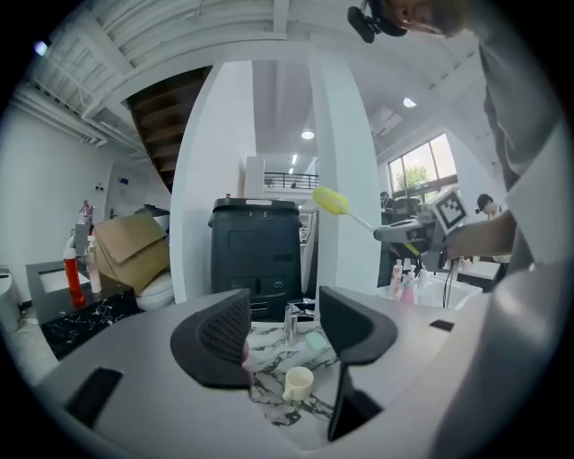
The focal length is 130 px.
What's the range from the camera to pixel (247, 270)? 0.70m
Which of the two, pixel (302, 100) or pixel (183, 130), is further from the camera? pixel (302, 100)
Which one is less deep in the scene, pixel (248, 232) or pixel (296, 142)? pixel (248, 232)
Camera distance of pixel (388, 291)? 0.65m
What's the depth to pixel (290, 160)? 5.65m
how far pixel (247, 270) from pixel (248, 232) 0.21m
